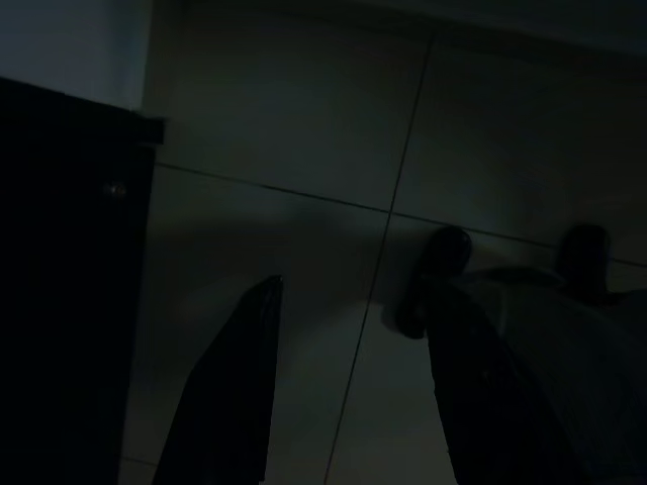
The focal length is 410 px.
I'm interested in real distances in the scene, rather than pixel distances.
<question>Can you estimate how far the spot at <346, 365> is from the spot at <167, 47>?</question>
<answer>roughly 57.1 cm</answer>
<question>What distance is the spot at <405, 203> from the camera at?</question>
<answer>roughly 62.6 cm</answer>
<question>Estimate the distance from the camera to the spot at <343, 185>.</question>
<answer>roughly 63.0 cm</answer>
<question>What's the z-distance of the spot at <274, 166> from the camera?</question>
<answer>roughly 63.6 cm</answer>
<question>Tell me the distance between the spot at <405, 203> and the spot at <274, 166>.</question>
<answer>roughly 21.3 cm</answer>
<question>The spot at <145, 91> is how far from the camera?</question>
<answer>roughly 57.5 cm</answer>
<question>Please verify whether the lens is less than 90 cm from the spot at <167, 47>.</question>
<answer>yes</answer>
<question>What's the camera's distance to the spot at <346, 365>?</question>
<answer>roughly 68.5 cm</answer>
